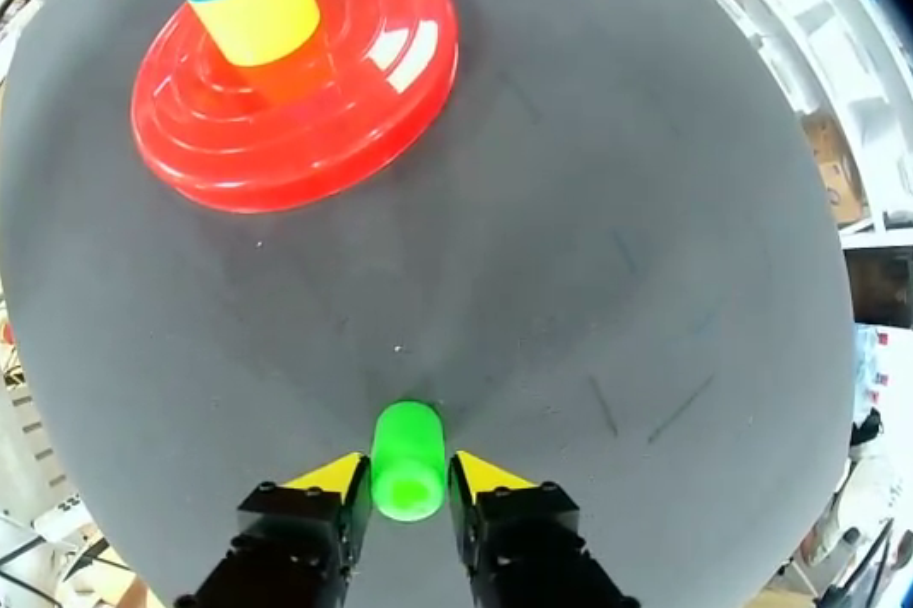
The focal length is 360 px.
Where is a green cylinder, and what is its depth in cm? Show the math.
Position in the image: (407, 458)
Opposite edges: (371, 461), (447, 461)
Span in pixels = 447 - 371 = 76 px
True span ≈ 2.3 cm
Depth = focal length × true span / span in pixels = 360 × 2.3 / 76 = 10.9 cm
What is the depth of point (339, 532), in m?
0.072
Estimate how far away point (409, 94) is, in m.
0.121
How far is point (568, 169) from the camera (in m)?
0.147
